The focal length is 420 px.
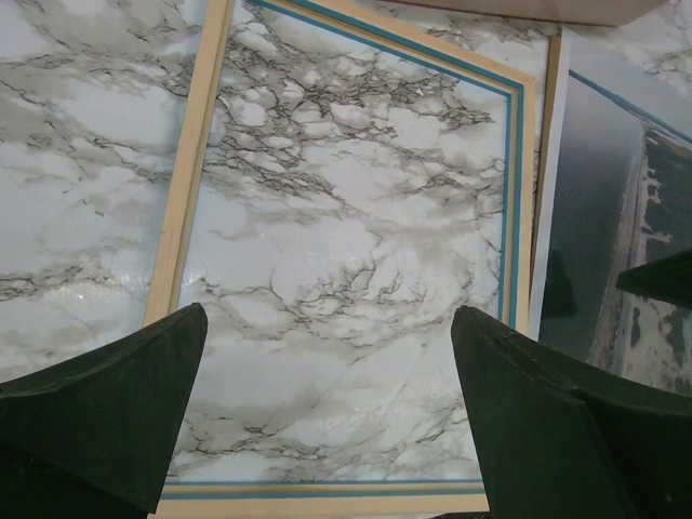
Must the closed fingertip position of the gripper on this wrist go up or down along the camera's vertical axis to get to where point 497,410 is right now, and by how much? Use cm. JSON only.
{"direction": "down", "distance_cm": 1.8}

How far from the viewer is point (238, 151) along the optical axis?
0.350 meters

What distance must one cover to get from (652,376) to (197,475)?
1.617 ft

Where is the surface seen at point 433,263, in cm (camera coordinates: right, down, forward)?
(8.0, -0.1, 40.2)

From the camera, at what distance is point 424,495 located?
1.204 ft

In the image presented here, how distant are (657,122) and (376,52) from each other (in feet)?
1.324

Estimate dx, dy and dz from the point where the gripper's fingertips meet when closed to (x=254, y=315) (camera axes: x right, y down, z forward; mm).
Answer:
(-69, 21, 188)

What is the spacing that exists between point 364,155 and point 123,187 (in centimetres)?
20.3

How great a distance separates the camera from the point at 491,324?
121 millimetres

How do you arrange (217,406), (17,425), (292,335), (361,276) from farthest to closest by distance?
1. (361,276)
2. (292,335)
3. (217,406)
4. (17,425)

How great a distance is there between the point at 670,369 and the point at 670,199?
8.42 inches

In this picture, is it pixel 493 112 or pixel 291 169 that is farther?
pixel 493 112

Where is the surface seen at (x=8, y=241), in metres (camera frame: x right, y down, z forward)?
(-0.232, -0.016, 0.285)

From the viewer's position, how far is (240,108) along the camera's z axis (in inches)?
13.97

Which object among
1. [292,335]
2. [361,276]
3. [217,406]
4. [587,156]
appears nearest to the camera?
[217,406]

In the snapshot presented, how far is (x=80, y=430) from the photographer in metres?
0.078

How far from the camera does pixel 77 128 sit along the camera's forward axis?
30.8 centimetres

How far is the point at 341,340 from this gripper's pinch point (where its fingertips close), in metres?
0.215

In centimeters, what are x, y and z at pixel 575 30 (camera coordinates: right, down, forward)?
(27.9, -28.8, 51.6)

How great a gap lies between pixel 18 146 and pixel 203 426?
0.239 metres

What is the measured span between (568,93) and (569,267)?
0.682ft

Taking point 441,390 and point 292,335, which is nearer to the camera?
point 292,335

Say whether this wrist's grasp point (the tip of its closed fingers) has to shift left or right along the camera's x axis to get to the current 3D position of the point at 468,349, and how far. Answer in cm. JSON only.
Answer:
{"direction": "right", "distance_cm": 4.3}

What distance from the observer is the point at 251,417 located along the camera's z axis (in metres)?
0.326

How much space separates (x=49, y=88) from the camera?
305 mm

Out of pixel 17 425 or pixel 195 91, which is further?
pixel 195 91

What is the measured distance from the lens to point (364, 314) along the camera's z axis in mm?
370
